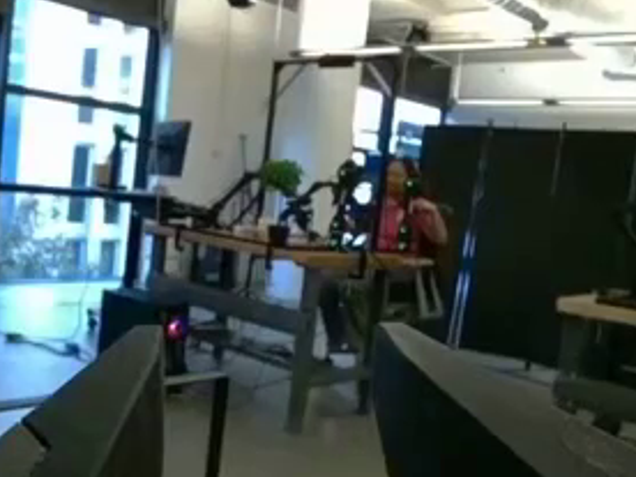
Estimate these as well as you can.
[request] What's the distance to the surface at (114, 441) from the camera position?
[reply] 7.0 centimeters.
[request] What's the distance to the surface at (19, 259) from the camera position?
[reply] 453.8 centimeters.
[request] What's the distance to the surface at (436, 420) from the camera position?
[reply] 8.5 centimeters.
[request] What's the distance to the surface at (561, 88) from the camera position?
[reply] 469.6 centimeters.
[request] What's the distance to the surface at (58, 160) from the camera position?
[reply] 462.9 centimeters.
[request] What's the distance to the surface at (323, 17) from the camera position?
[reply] 466.1 centimeters.
